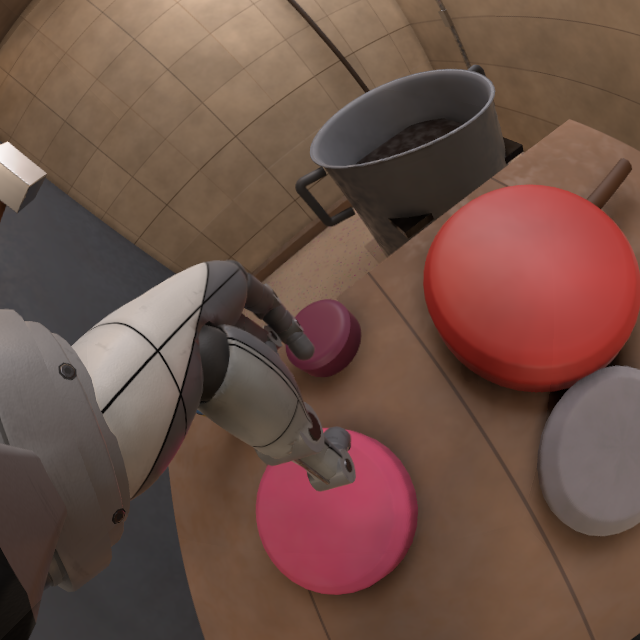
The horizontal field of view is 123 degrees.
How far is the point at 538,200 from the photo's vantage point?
10.27 inches

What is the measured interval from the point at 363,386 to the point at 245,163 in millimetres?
1591

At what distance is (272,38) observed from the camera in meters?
1.04

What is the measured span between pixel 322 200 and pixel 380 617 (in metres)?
1.97

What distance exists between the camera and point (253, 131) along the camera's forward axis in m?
1.39

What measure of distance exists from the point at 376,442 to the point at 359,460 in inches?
1.13

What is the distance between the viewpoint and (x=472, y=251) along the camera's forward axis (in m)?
0.29

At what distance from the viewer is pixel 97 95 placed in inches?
35.68

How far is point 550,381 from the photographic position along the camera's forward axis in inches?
7.86

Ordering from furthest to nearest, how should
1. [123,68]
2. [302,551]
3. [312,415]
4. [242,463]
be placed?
1. [123,68]
2. [242,463]
3. [302,551]
4. [312,415]

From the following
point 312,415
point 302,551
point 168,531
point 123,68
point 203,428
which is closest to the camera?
point 312,415

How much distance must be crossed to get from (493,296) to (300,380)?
263mm

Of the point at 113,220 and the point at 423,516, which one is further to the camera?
the point at 113,220

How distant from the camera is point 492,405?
0.25 metres

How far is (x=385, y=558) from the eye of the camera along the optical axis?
201mm

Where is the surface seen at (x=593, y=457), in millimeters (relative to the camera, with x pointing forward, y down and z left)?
(145, 108, -215)

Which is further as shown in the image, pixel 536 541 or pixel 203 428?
pixel 203 428

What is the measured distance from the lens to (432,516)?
0.743ft

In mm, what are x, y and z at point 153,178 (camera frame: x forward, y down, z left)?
(1359, -794, 934)

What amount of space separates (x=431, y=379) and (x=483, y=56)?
67.04 inches

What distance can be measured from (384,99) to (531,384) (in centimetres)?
130.6

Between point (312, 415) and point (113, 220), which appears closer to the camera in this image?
point (312, 415)

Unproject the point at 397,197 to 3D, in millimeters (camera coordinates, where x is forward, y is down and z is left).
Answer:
(803, -359, -227)
